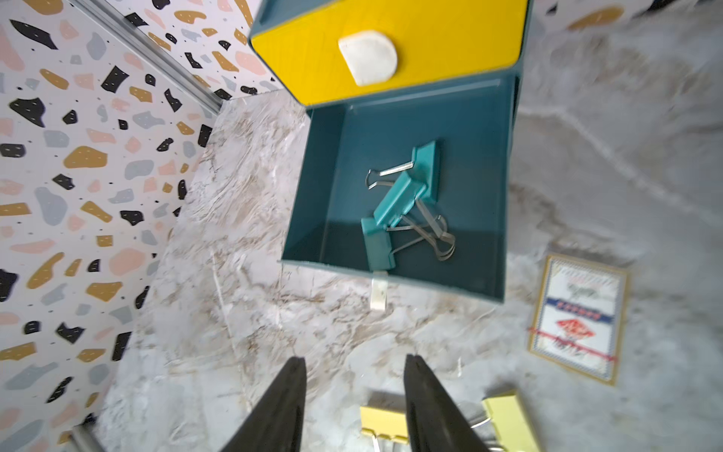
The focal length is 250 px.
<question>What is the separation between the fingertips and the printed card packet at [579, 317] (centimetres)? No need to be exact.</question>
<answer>23 centimetres</answer>
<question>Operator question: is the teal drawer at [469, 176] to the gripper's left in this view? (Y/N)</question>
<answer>N</answer>
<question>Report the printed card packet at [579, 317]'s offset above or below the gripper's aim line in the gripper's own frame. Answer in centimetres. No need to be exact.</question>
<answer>8 centimetres down</answer>
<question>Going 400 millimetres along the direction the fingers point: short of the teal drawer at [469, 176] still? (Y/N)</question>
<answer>N</answer>
